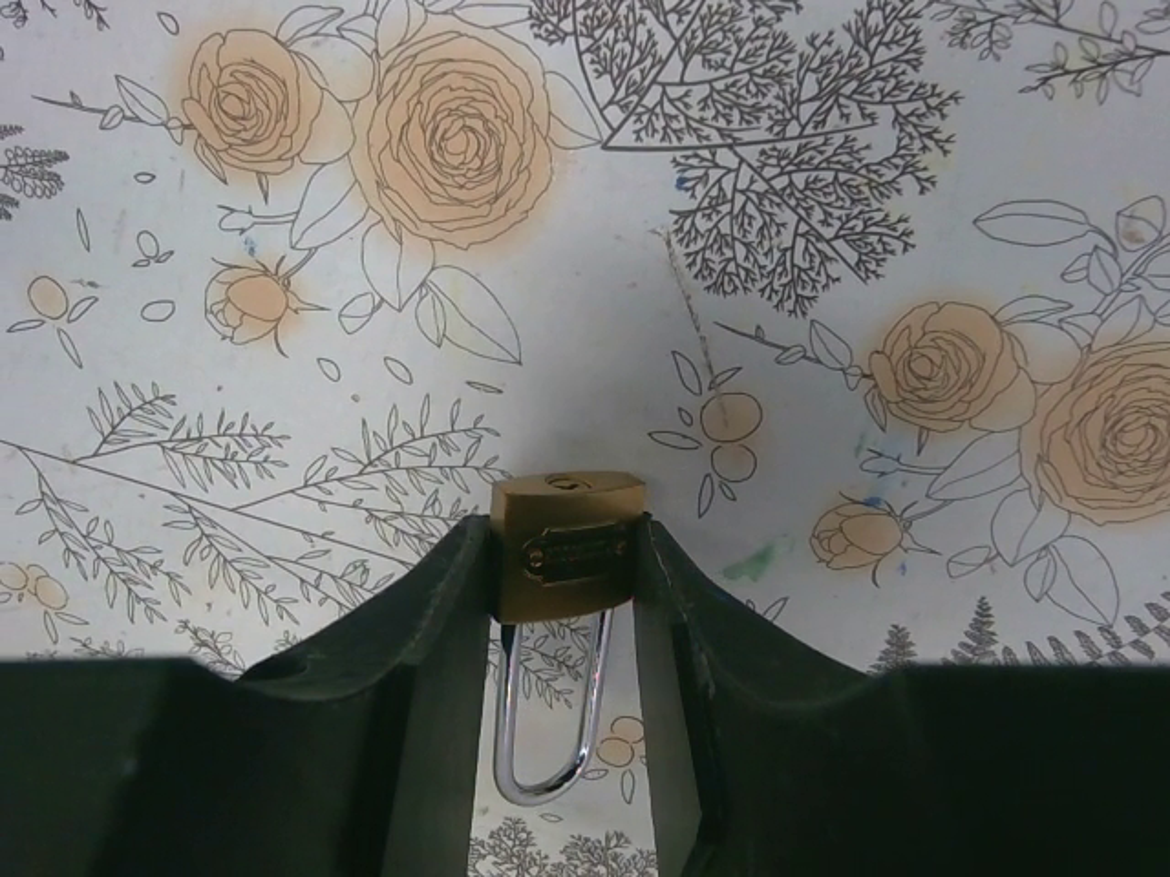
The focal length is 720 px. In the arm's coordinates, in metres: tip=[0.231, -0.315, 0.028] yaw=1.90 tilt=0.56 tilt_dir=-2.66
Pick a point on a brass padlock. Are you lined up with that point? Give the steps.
Brass padlock: at (562, 525)
Going straight down, the gripper lands at: (564, 531)
Gap right in the image ≈ 0.001 m
Gap up in the image ≈ 0.009 m
Image right, in the arm's axes = (cos(yaw), sin(yaw)) = (cos(1.90), sin(1.90)) = (-0.323, 0.946)
Image up, in the arm's axes = (-sin(yaw), cos(yaw)) = (-0.946, -0.323)
Move = gap right × image right + gap up × image up = 0.001 × (-0.323, 0.946) + 0.009 × (-0.946, -0.323) = (-0.009, -0.002) m
New position = tip + move = (0.231, -0.315) + (-0.009, -0.002) = (0.222, -0.317) m
Length of the move = √((-0.009)² + (-0.002)²) = 0.009 m
Lined up (within 0.02 m)? 0.009 < 0.02, so yes
